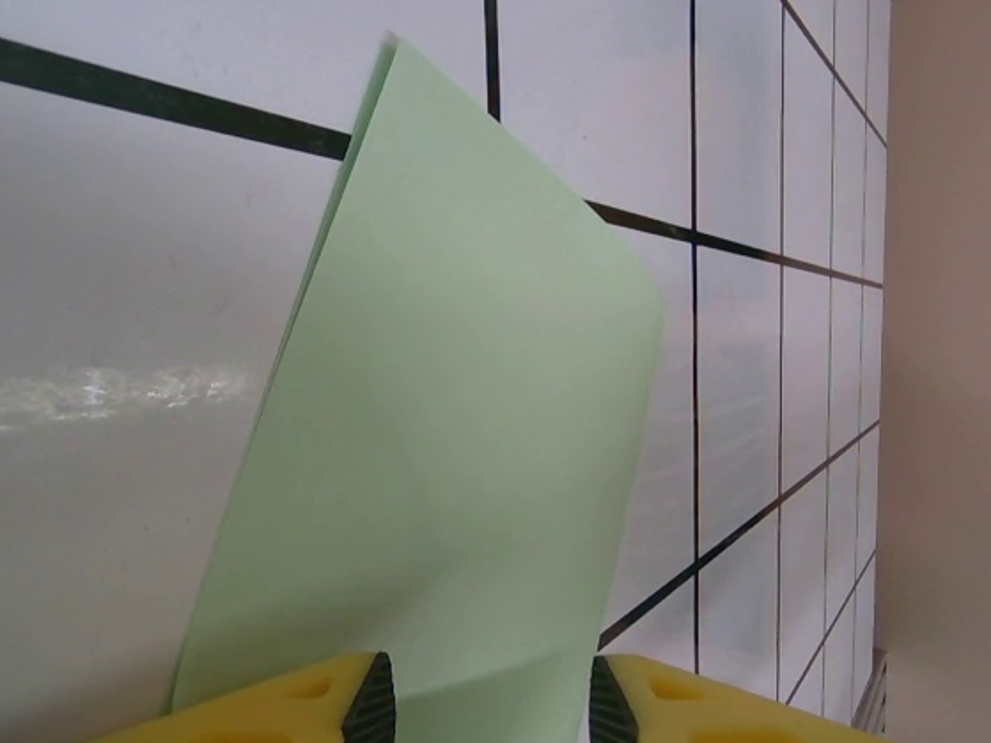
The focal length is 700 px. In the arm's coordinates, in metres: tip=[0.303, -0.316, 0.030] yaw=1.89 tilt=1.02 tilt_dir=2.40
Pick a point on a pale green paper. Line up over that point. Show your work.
Pale green paper: pixel (426, 509)
Where the gripper would land: (374, 652)
Gap right in the picture ≈ 0.012 m
Gap up in the picture ≈ 0.020 m
Picture right, in the arm's axes = (cos(yaw), sin(yaw)) = (cos(1.89), sin(1.89)) = (-0.314, 0.949)
Picture up, in the arm's axes = (-sin(yaw), cos(yaw)) = (-0.949, -0.314)
Move = gap right × picture right + gap up × picture up = 0.012 × (-0.314, 0.949) + 0.020 × (-0.949, -0.314) = (-0.023, 0.005) m
New position = tip + move = (0.303, -0.316) + (-0.023, 0.005) = (0.280, -0.311) m
Distance to move = √((-0.023)² + 0.005²) = 0.024 m
Lined up before the move (within 0.02 m)? 0.024 ≥ 0.02, so no
